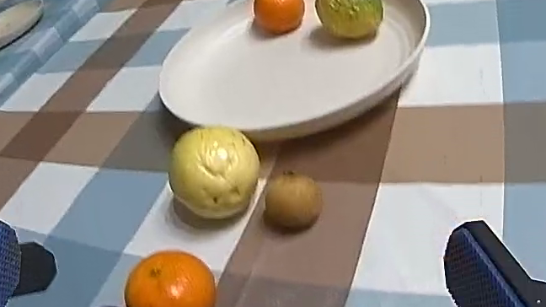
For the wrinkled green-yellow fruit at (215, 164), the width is 1.8 in.
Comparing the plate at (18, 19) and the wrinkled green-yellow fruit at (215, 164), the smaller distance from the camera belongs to the wrinkled green-yellow fruit.
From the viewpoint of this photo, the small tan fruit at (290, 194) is 9.8 in away.
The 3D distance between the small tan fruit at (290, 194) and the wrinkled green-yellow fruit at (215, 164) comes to 1.6 in.
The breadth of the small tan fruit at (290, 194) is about 1.1 in.
